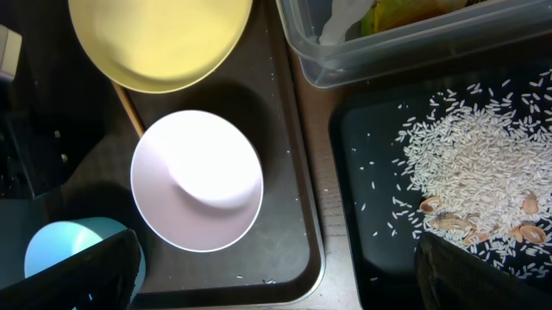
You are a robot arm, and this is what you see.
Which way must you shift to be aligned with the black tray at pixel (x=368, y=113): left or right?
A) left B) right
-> B
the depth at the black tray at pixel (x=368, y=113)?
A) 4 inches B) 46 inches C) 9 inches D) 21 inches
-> C
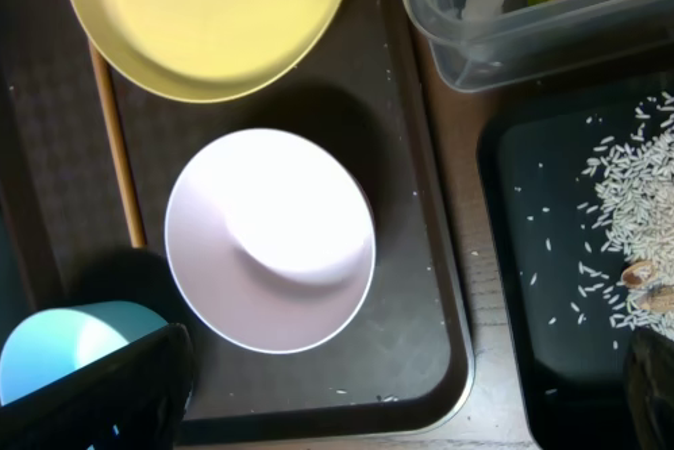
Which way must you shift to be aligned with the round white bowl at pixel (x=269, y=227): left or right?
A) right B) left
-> B
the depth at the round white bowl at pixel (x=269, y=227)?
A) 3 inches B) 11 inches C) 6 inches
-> B
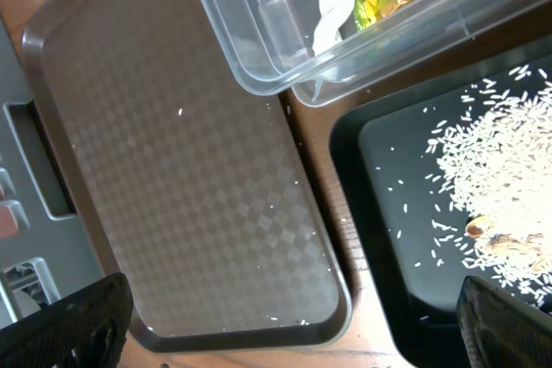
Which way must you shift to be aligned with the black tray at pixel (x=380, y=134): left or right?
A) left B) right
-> B
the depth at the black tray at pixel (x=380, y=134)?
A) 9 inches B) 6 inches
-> A
